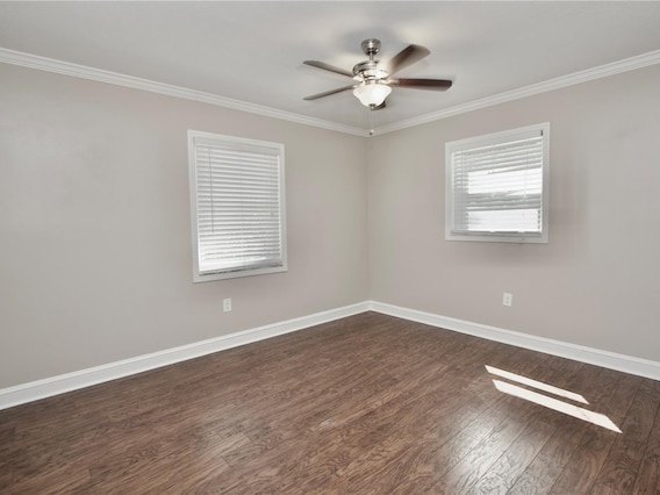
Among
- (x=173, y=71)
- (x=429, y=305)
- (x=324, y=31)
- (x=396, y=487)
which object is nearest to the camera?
(x=396, y=487)

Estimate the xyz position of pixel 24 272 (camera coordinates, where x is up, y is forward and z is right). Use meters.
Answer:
(-0.18, 2.69, -2.23)

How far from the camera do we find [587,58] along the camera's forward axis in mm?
2669

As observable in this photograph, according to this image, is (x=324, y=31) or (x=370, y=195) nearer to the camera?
(x=324, y=31)

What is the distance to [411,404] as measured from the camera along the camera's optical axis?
8.14ft

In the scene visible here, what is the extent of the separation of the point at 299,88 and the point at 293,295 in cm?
223

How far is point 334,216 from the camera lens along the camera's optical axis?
15.0 feet

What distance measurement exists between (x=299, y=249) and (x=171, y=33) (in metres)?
2.46

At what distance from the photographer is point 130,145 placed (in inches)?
121

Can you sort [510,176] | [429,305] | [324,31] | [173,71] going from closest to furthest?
[324,31] → [173,71] → [510,176] → [429,305]

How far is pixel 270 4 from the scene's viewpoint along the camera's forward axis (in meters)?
2.03

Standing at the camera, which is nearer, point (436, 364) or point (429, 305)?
point (436, 364)

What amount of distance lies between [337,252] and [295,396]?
2.27m

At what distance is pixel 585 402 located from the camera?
2421 mm

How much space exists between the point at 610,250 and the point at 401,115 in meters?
2.51

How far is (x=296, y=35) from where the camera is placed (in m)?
2.37

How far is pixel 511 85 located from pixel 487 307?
2206 millimetres

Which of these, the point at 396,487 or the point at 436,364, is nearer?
the point at 396,487

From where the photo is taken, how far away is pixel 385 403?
2.51 m

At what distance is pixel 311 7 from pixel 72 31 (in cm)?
155

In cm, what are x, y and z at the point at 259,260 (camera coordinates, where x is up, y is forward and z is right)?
(-15, 390, -76)

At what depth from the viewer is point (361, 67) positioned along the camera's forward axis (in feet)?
7.64

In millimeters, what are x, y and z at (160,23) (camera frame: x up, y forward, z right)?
(1380, 2234, -1039)
